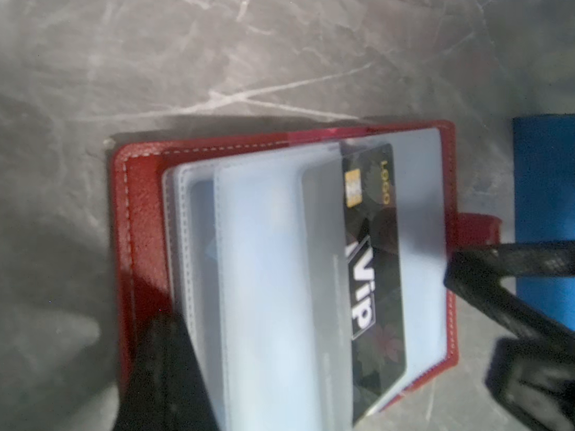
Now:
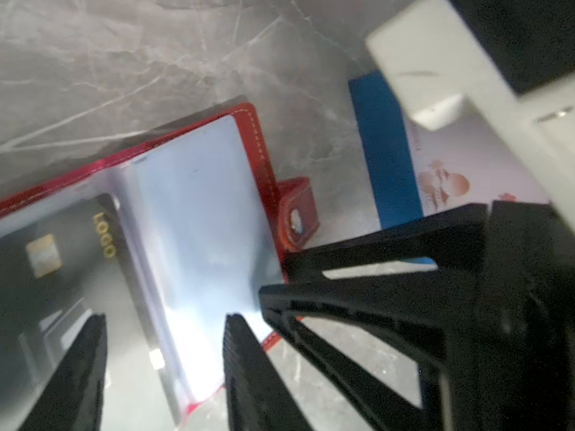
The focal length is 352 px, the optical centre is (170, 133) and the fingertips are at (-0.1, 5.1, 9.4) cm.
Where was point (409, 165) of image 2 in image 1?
[574, 218]
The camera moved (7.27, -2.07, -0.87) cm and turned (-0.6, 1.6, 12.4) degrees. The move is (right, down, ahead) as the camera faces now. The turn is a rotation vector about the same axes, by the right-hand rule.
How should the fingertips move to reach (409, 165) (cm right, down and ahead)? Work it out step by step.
In image 1: (574, 218)
Lens distortion: small
Without the rotation = (574, 218) rotated by (0.6, -1.6, -12.4) degrees = (560, 127)
Parallax in x = 560 − 409 = 151 px
Pixels from centre = 560 − 170 = 390 px
Depth = (focal length × move right − pixels from centre × move ahead) / parallax = (352 × 7.27 − 390 × (-0.87)) / 151 = (2559.04 − (-339.3)) / 151 = 2898.34 / 151 = 19.2 cm
Right of the camera ≈ 13.2 cm
Down from the camera ≈ 1.6 cm
Offset = (right, down, depth) − fingertips = (13.2, 1.6, 19.2) − (-0.1, 5.1, 9.4) = (13.3, -3.5, 9.8) cm
Is that point where the fingertips would close? no
